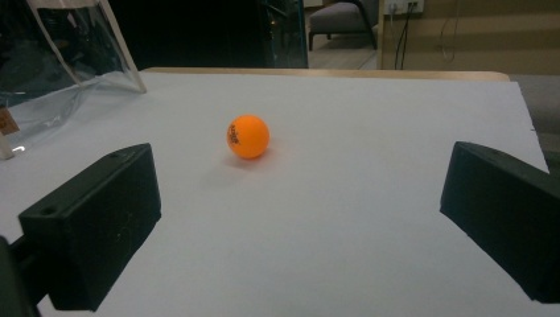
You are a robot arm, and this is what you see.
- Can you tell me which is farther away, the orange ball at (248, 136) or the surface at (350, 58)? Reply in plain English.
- It's the surface at (350, 58).
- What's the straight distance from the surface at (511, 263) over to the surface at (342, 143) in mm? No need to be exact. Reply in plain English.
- Best guess: 209 mm.
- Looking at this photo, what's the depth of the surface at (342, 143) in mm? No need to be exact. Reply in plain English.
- The surface at (342, 143) sits about 276 mm away.
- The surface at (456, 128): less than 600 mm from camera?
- yes
